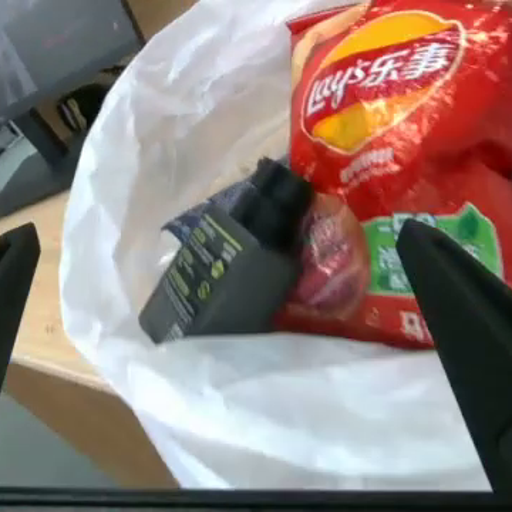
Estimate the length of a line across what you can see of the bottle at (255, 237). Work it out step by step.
Actual size ~ 8.9 cm
Opposite edges: (198, 334), (294, 174)
Apparent size = sqrt((294 - 198)**2 + (334 - 174)**2) = 187 px
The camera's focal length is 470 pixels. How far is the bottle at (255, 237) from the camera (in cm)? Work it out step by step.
Distance from the camera = focal length * actual size / apparent size = 470 * 8.9 / 187 = 22.4 cm
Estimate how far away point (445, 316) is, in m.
0.101
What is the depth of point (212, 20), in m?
0.289
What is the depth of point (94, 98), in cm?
77.1
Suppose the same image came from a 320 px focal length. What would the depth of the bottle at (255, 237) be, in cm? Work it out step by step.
Distance from the camera = focal length * actual size / apparent size = 320 * 8.9 / 187 = 15.2 cm
